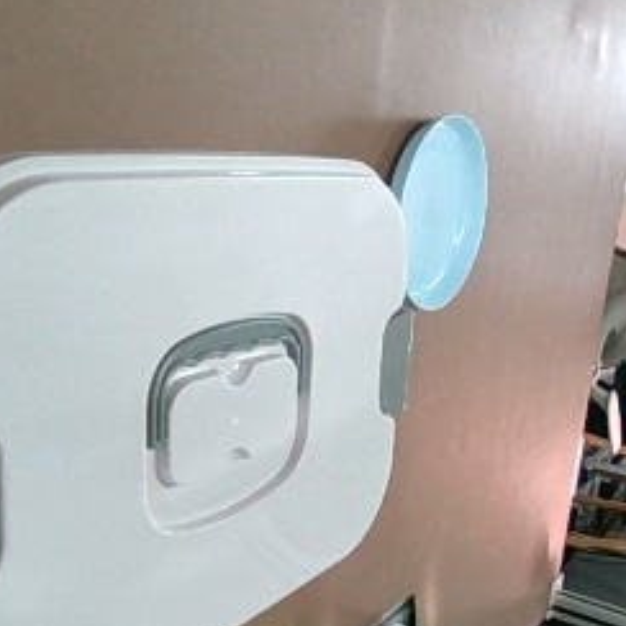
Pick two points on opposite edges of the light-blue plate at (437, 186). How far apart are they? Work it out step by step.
Real size: about 17.7 cm
Edge pixels: (439, 119), (439, 306)
Size in pixels = 306 - 119 = 187 px
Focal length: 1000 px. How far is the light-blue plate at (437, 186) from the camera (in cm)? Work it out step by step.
Distance = focal length * real size / size in pixels = 1000 * 17.7 / 187 = 94.7 cm
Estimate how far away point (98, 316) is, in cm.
37.2
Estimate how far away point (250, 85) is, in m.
0.663
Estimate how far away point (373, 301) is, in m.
0.555
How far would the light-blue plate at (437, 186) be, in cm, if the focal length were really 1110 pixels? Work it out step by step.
Distance = focal length * real size / size in pixels = 1110 * 17.7 / 187 = 105.1 cm
